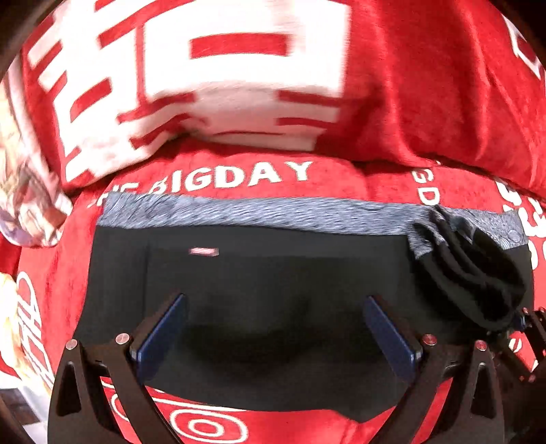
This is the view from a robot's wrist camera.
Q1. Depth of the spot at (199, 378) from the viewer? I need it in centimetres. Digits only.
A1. 13.4

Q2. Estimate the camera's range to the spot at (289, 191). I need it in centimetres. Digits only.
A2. 21.6

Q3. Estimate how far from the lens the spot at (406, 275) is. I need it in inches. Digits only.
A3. 6.8

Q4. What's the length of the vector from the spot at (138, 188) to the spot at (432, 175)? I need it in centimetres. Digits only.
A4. 37.9

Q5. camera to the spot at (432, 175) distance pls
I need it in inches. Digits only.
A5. 8.8

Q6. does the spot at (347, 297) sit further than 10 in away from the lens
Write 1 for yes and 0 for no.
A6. 0

